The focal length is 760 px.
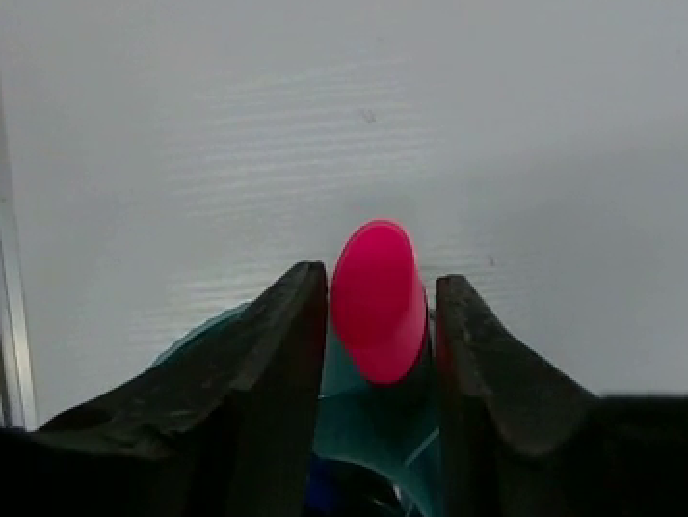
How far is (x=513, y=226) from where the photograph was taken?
32.2cm

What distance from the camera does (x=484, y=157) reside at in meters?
0.323

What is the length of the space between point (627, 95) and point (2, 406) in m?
0.306

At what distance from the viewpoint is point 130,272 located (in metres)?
0.329

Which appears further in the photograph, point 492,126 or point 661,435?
point 492,126

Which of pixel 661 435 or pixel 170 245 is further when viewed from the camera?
pixel 170 245

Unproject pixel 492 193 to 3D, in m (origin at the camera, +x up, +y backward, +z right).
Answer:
(0.028, -0.322, 0.064)

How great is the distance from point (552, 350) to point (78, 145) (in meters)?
0.221

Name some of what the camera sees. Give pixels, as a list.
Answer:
- pink marker [378,301]

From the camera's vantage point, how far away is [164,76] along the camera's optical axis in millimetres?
330

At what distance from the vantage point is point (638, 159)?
0.320 metres

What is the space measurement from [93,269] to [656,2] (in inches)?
10.71

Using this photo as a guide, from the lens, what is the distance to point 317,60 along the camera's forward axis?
32.7 centimetres

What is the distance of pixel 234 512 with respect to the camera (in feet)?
0.259

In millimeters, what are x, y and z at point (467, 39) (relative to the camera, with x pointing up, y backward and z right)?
(96, -324, 54)

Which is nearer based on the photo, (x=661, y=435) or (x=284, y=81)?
(x=661, y=435)

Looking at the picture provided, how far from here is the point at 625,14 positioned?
1.054 ft

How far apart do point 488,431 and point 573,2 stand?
295 mm
